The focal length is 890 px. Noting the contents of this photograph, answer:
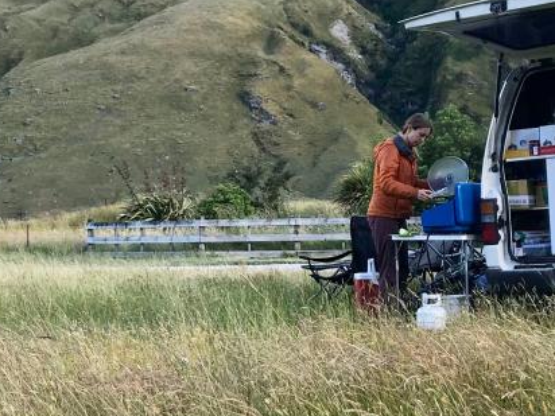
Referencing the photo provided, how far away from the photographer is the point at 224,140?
248 feet

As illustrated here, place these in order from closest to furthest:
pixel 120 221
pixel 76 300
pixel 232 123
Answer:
pixel 76 300 < pixel 120 221 < pixel 232 123

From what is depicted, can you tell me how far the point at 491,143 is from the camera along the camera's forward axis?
756 centimetres

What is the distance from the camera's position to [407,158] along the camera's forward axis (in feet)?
26.1

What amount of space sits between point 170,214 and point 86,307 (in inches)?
817

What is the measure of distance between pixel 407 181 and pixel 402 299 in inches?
41.7

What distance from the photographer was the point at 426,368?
408cm

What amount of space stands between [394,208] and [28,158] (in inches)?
2640

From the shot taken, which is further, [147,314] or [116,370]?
[147,314]

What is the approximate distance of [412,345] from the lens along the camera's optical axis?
15.1 feet

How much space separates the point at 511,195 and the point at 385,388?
12.9 feet

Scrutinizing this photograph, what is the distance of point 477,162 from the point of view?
40303mm

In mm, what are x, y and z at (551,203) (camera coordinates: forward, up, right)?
(6897, 32, 2135)

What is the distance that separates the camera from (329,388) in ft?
12.9

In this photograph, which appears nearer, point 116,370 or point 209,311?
point 116,370

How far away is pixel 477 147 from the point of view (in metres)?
38.5

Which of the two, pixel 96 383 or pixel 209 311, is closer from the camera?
pixel 96 383

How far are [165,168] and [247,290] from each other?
197ft

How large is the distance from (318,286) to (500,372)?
5964 mm

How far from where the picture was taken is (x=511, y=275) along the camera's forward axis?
702cm

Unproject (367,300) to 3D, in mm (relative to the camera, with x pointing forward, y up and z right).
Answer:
(8011, -838, 809)

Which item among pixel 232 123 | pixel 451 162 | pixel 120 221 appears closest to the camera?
pixel 451 162

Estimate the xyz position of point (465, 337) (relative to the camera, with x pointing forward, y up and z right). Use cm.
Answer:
(479, -70, 101)
